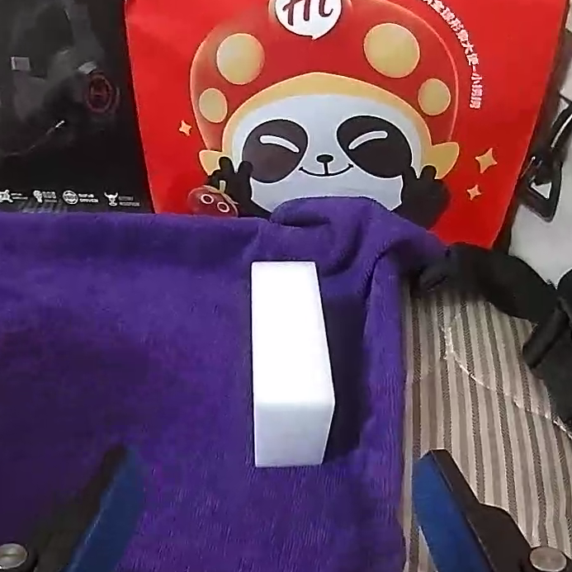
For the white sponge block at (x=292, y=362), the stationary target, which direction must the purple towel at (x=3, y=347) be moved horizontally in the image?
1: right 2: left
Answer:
1: right
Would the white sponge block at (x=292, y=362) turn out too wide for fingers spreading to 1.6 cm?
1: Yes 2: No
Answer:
1: Yes
